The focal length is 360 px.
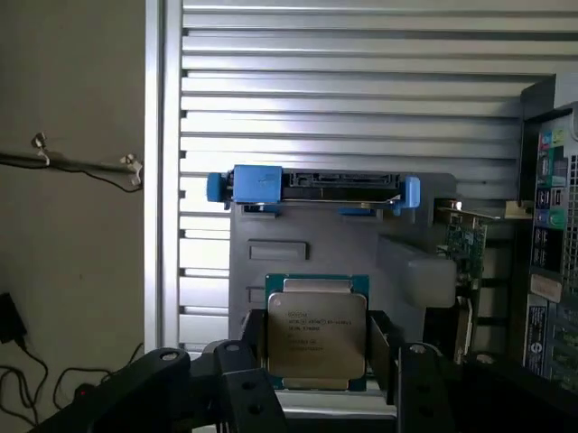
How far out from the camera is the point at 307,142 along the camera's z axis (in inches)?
13.71

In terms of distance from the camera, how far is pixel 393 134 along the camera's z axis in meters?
0.34

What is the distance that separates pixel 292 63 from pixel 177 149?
0.14 m

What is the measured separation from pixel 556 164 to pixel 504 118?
0.07 meters

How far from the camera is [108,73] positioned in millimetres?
1170

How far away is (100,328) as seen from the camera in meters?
1.22

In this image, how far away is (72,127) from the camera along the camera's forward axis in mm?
1193

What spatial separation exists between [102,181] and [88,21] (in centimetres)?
53.5

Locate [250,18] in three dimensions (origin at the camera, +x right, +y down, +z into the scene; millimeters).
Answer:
(-37, -195, 341)

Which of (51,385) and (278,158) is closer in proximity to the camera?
(278,158)

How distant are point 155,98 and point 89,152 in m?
1.01

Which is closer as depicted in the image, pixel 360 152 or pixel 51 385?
pixel 360 152

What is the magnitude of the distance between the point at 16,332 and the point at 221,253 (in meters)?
1.29

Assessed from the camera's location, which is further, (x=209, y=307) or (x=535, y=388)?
(x=209, y=307)

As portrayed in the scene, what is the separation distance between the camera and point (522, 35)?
0.33 m

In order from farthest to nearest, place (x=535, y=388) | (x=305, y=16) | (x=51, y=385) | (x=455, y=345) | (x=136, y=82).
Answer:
(x=51, y=385) > (x=136, y=82) > (x=305, y=16) > (x=455, y=345) > (x=535, y=388)

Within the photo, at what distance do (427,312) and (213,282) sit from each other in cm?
20.6

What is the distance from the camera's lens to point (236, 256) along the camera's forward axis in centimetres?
34.9

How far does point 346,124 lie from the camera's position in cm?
34.5

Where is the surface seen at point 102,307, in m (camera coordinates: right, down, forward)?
(-0.641, 0.299, 1.217)

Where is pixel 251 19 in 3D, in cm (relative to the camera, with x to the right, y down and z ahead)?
(-3.6, -19.5, 34.1)

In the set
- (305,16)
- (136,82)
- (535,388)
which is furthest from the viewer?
(136,82)

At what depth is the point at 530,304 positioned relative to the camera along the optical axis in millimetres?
331
